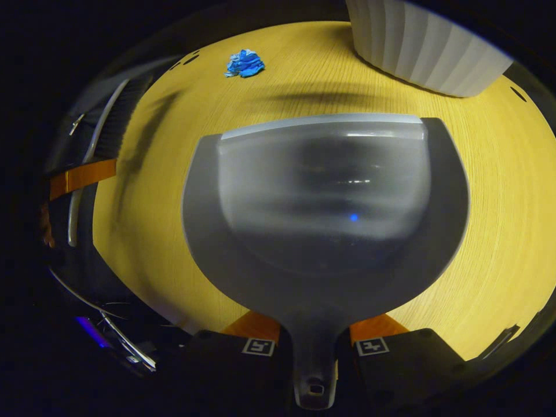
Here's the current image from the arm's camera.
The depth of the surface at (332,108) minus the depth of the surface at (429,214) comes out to 36 millimetres.
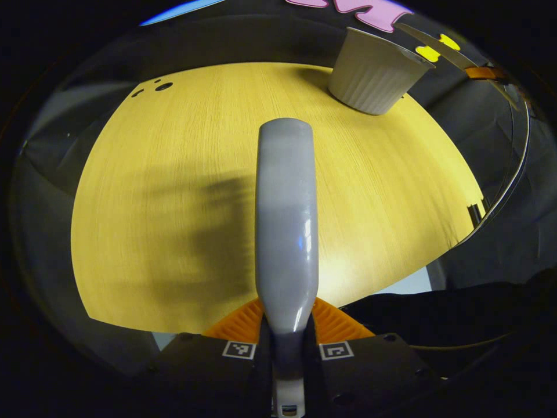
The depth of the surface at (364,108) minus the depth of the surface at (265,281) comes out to 180 millimetres.
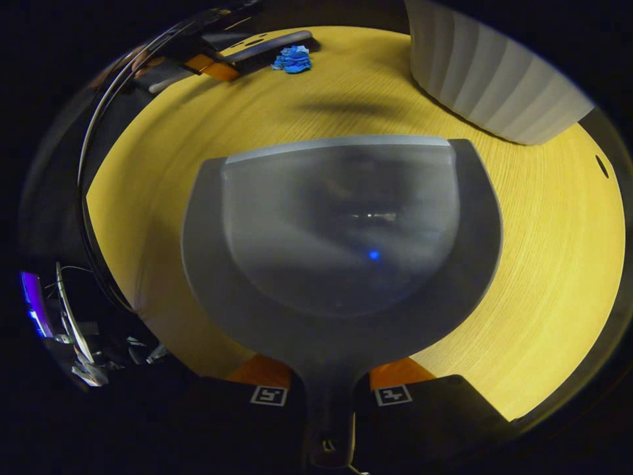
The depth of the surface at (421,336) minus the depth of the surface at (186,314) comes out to -66 millimetres.
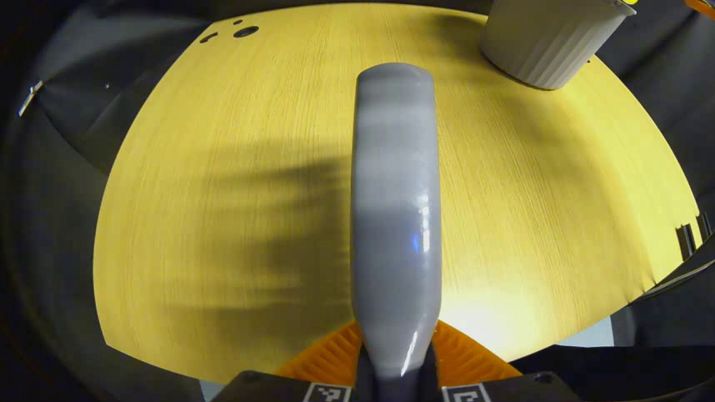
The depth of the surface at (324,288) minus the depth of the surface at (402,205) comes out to 68 millimetres.
